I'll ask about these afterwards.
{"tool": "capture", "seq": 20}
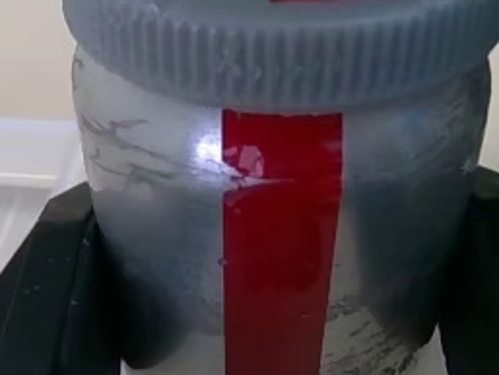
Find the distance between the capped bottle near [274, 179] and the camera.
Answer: ~7.8 centimetres
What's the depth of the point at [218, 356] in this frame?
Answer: ~9.5 centimetres
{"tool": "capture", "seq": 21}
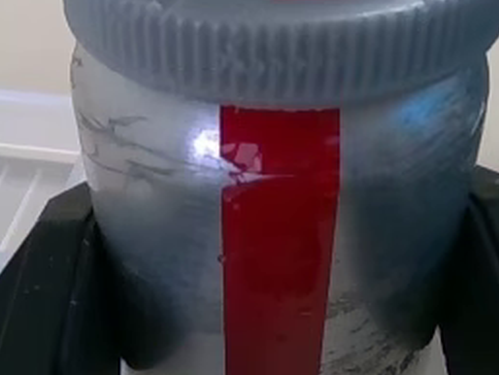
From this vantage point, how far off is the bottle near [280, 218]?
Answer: ~8.1 centimetres
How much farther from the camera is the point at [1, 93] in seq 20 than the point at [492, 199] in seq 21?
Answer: 22.3 centimetres
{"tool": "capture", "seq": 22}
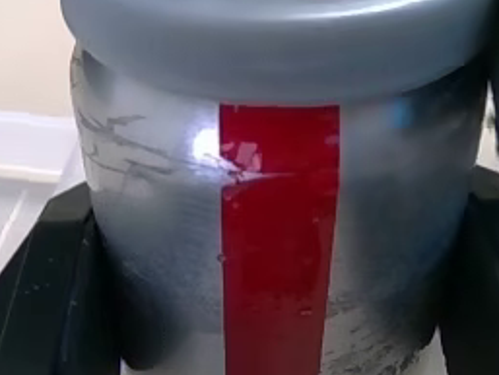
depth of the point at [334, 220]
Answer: ~8.5 centimetres
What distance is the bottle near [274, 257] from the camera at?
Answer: ~8.8 centimetres
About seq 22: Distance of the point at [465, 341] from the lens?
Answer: ~10.3 centimetres
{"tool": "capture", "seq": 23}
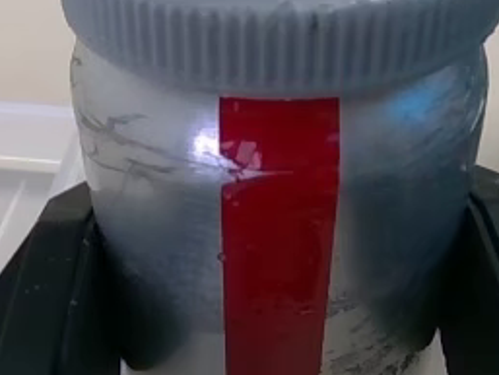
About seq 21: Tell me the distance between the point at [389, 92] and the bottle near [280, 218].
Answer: ~1.8 centimetres
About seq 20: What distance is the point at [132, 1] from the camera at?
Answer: ~7.1 centimetres
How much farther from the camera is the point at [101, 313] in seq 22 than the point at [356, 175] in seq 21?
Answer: 2.4 centimetres
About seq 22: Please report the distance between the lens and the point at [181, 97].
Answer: ~7.8 centimetres
